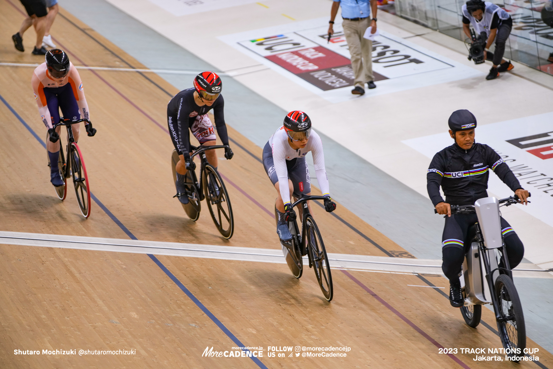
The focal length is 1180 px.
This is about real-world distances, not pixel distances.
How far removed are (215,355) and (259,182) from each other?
5492mm

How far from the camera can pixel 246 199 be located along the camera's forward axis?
40.8 ft

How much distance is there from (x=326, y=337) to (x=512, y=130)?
25.1ft

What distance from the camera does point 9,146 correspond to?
13703 millimetres

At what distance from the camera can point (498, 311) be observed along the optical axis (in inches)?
294

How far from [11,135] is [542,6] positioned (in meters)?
8.75

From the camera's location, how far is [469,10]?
1777cm

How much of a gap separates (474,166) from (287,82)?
1141cm

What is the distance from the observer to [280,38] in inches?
872

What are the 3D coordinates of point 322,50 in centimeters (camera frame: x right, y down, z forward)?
(81, -239, 2108)

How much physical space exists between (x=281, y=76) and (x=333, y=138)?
13.3 ft

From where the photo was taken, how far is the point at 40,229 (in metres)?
10.7

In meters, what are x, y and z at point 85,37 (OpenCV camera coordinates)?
(-3.52, -2.72, 21.87)

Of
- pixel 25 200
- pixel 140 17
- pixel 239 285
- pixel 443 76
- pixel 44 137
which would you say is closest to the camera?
pixel 239 285

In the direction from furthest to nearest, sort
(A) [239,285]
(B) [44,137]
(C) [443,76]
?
(C) [443,76] > (B) [44,137] > (A) [239,285]

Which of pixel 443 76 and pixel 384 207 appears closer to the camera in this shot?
pixel 384 207

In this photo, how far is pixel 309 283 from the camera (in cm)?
976

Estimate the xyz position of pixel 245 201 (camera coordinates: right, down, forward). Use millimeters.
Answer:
(-328, 180, 12344)

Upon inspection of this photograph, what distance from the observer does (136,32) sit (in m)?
22.9

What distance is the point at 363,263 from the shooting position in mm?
10453

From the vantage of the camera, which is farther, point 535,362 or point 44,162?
point 44,162

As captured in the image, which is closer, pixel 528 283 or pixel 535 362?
pixel 535 362

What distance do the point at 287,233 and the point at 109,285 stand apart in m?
1.45
